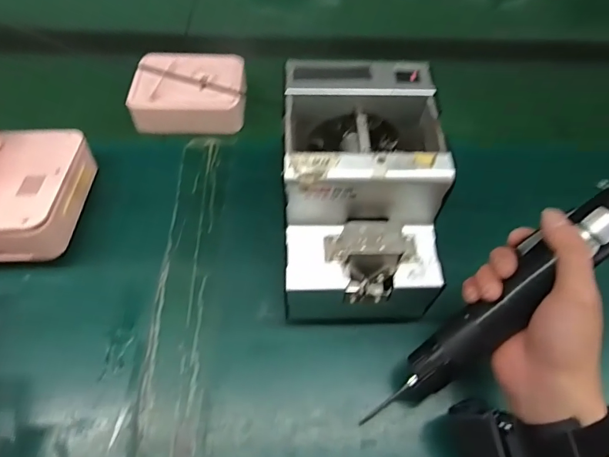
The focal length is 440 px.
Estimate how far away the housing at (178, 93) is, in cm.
53.4
